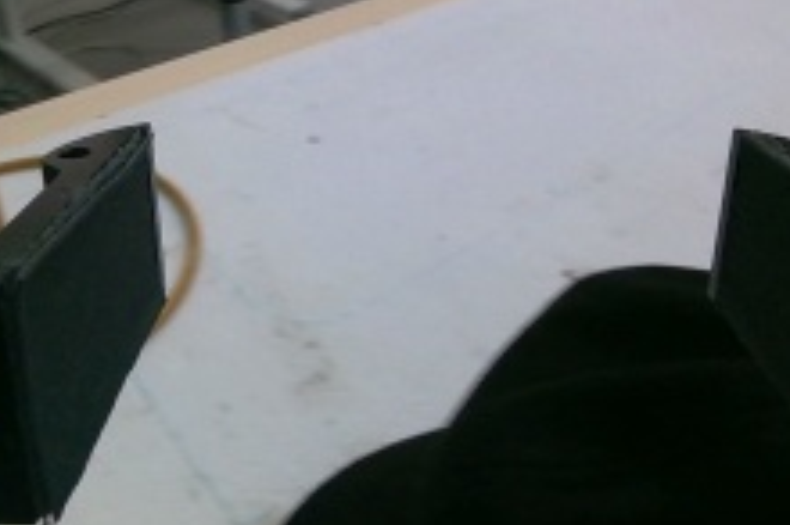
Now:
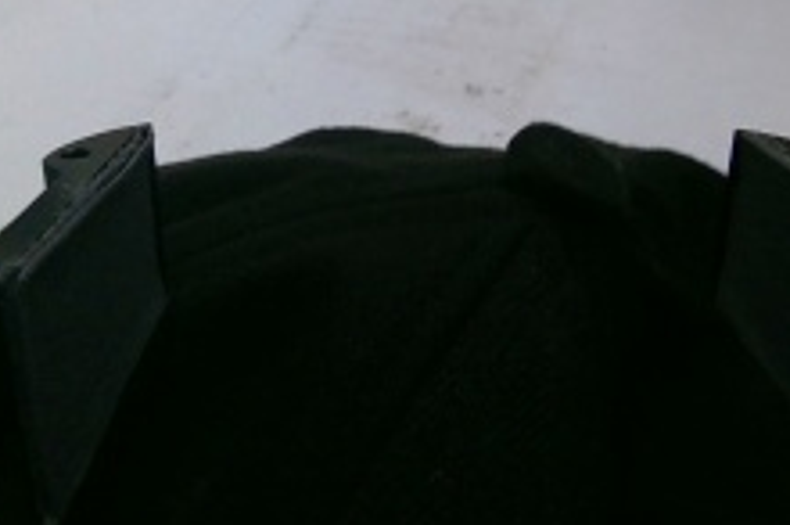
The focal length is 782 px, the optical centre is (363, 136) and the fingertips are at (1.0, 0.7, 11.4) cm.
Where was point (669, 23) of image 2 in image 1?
out of view
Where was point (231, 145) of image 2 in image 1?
[666, 249]
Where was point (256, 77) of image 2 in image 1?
[687, 192]
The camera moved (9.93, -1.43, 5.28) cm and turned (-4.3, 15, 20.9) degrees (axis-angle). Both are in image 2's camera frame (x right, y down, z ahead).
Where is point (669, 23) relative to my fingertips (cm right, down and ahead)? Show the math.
Same point in image 1: out of view, so can't triangulate
Depth by eye ≈ 34.3 cm
Right of the camera = (x - centre x) · depth / focal length = (669 - 363) · 34.3 / 782 = 13.4 cm
Down from the camera = (y - centre y) · depth / focal length = (23 - 136) · 34.3 / 782 = -5.0 cm
From the fingertips = (right, down, depth) - fingertips = (13.4, -5.0, 34.3) - (1.0, 0.7, 11.4) = (12.4, -5.7, 22.9) cm
Between the fingers? no
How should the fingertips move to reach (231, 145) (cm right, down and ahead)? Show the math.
Same point in image 1: (666, 249)
Lens distortion: small
Corrected for the turn = (666, 249) rotated by (4.3, -15, -20.9) degrees = (459, 113)
Shift in x = 459 - 231 = 228 px
Pixels from centre = 459 - 363 = 96 px
Depth = (focal length · move right - pixels from centre · move ahead) / shift = (782 · 9.93 - 96 · 5.28) / 228 = (7765.26 - 506.88) / 228 = 7258.38 / 228 = 31.8 cm
Right of the camera = (x - centre x) · depth / focal length = (231 - 363) · 31.8 / 782 = -5.4 cm
Down from the camera = (y - centre y) · depth / focal length = (145 - 136) · 31.8 / 782 = 0.4 cm
From the fingertips = (right, down, depth) - fingertips = (-5.4, 0.4, 31.8) - (1.0, 0.7, 11.4) = (-6.4, -0.3, 20.4) cm
Between the fingers? no
